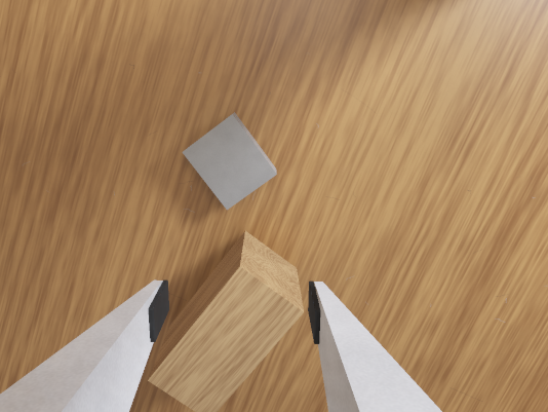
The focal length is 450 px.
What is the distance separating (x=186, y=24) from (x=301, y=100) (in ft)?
0.329

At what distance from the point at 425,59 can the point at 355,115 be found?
0.063 meters

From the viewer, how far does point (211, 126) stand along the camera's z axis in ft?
1.110

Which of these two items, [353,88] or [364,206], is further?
[364,206]

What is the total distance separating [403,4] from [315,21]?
0.063 m

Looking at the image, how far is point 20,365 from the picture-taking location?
38.9 cm

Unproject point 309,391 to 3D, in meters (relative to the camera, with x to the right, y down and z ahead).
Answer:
(0.031, 0.164, 0.400)

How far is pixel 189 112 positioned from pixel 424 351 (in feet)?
0.922

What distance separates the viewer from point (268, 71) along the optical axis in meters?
0.329

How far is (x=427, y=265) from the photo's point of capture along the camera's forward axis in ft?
1.215

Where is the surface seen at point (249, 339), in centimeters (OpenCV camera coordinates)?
(-1.6, 9.0, 30.2)

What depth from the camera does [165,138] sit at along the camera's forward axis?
13.38 inches

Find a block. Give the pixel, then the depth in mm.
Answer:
[230,161], 321 mm

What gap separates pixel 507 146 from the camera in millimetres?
346

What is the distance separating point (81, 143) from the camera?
0.340m

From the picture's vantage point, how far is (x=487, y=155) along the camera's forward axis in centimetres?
34.8
